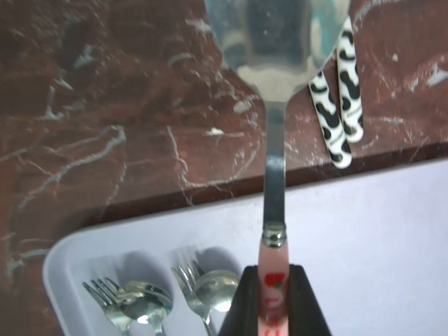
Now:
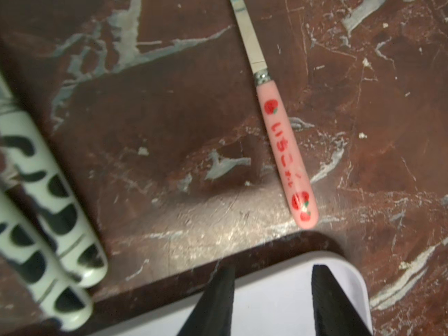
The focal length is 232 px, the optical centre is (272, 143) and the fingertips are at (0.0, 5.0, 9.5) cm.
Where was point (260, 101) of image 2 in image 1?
out of view
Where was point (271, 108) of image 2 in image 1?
out of view
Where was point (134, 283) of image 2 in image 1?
[365, 152]
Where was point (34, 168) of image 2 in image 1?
[352, 53]
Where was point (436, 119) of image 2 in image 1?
out of view
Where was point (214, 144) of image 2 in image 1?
[436, 60]
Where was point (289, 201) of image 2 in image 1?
out of view
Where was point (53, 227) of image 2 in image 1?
[351, 94]
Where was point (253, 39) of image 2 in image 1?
out of view
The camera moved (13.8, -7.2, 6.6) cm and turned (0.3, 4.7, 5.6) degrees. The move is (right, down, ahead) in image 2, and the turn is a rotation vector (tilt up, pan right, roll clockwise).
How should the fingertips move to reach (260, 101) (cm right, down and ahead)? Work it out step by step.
Same point in image 1: out of view, so can't triangulate
Estimated depth ≈ 11.6 cm
Right of the camera = (x − centre x) × depth ÷ focal length = (260 − 272) × 11.6 ÷ 232 = -0.6 cm
Down from the camera = (y − centre y) × depth ÷ focal length = (101 − 143) × 11.6 ÷ 232 = -2.1 cm
From the fingertips = (right, down, depth) − fingertips = (-0.6, -2.1, 11.6) − (0.0, 5.0, 9.5) = (-0.6, -7.1, 2.1) cm
Would closing now pinch that exact spot? no
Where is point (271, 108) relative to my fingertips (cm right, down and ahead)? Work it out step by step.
Same point in image 1: out of view, so can't triangulate
Estimated depth ≈ 11.5 cm
Right of the camera = (x − centre x) × depth ÷ focal length = (271 − 272) × 11.5 ÷ 232 = 0.0 cm
Down from the camera = (y − centre y) × depth ÷ focal length = (108 − 143) × 11.5 ÷ 232 = -1.7 cm
From the fingertips = (right, down, depth) − fingertips = (0.0, -1.7, 11.5) − (0.0, 5.0, 9.5) = (0.0, -6.7, 2.0) cm
Would closing now pinch that exact spot? no
